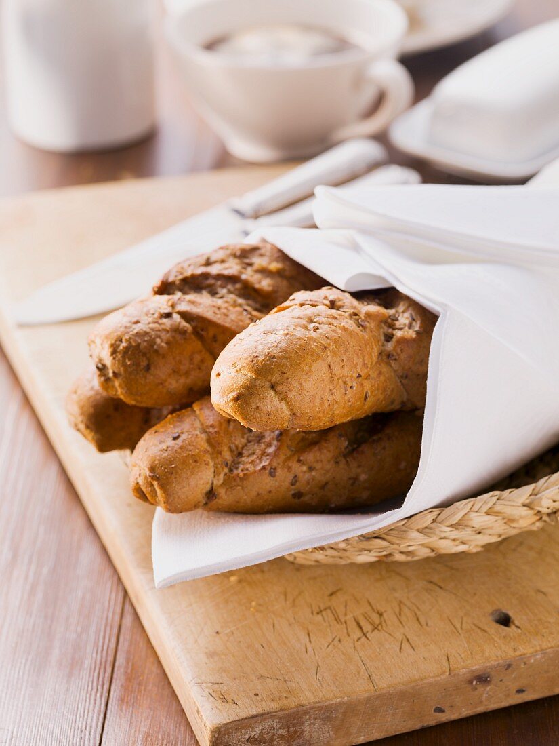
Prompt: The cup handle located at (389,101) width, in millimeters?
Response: About 28 millimeters.

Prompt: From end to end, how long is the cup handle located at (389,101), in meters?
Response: About 0.056 meters.

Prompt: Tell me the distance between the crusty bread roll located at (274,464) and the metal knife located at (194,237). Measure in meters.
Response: About 0.202 meters.

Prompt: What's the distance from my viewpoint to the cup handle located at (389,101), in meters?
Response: About 0.794 meters.

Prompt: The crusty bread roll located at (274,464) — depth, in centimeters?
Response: About 51.4 centimeters.

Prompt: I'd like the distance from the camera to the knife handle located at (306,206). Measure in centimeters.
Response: About 68.1 centimeters.

